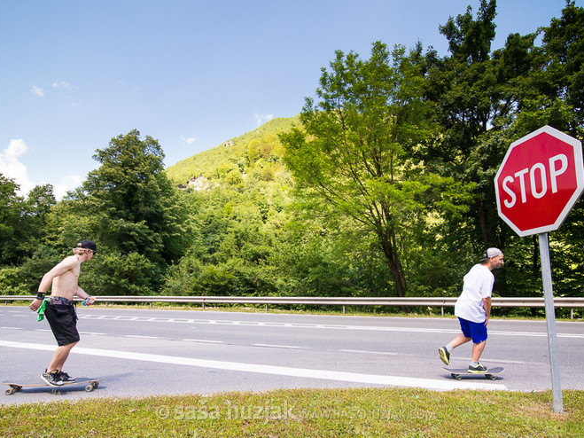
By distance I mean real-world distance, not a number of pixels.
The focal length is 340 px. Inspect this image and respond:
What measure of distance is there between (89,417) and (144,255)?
2869 centimetres

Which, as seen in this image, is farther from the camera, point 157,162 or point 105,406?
point 157,162

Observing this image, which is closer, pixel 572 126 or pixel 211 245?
pixel 572 126

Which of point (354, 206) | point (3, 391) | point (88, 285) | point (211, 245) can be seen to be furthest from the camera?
point (211, 245)

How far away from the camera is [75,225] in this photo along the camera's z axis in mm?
27777

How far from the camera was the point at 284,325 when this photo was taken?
10.8 metres

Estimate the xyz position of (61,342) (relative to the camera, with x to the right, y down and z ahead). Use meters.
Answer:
(-3.17, 1.70, 4.67)

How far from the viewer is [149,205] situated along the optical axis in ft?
100

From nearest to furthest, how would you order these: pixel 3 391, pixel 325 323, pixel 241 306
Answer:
pixel 3 391, pixel 325 323, pixel 241 306

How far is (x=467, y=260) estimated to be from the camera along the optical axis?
1664cm

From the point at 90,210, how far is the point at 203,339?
82.3ft

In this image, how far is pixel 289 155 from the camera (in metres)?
14.6

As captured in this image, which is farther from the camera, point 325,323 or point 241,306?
point 241,306

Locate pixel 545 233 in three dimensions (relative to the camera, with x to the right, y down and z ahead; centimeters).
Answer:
(258, 15, 343)

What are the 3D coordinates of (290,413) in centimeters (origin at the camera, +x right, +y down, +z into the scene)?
(-2, 200, 349)

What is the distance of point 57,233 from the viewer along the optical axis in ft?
125

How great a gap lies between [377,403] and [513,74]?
1745cm

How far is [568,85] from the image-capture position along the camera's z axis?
13663mm

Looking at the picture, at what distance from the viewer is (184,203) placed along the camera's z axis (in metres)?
35.6

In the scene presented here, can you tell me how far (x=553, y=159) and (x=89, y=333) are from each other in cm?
1140

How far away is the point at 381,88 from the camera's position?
14.3m

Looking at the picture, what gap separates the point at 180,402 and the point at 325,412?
5.46ft

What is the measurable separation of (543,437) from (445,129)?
52.1 ft
